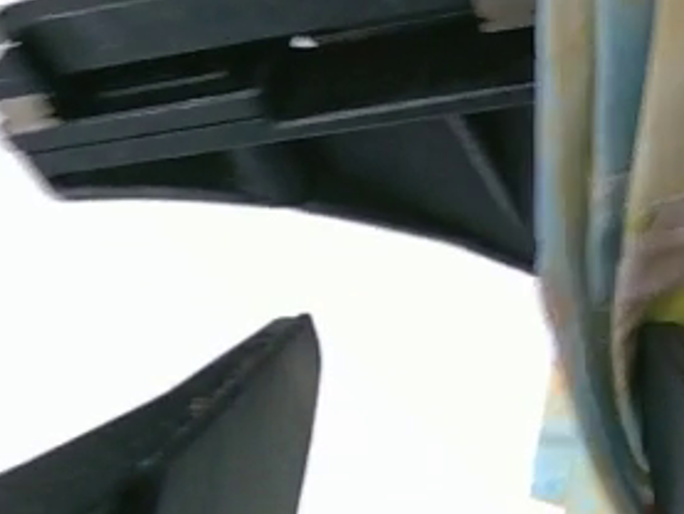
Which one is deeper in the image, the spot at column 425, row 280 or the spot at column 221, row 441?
The spot at column 425, row 280, by depth.
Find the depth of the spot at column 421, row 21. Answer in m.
Somewhere near 0.150 meters.
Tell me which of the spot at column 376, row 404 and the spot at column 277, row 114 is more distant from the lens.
The spot at column 376, row 404 is further away.
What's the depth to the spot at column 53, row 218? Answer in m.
Roughly 0.345 meters.
